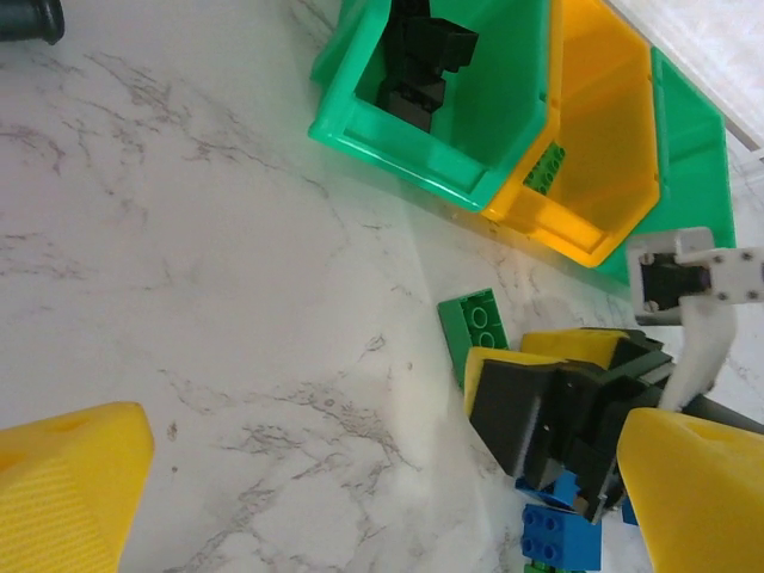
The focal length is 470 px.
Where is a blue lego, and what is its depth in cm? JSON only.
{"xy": [561, 540], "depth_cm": 28.4}
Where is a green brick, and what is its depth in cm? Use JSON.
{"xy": [470, 321], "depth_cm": 28.8}
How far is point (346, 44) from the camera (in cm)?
25.0
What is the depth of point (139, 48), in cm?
23.0
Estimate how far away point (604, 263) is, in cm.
35.3
